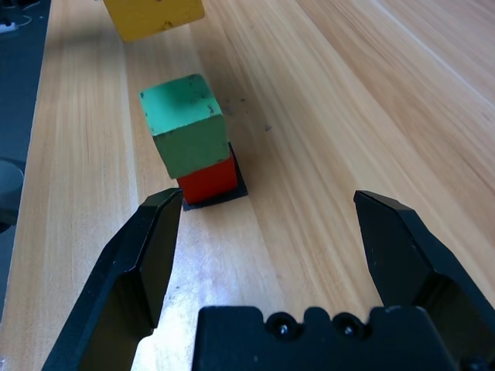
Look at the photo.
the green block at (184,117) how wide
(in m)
Something like 0.037 metres.
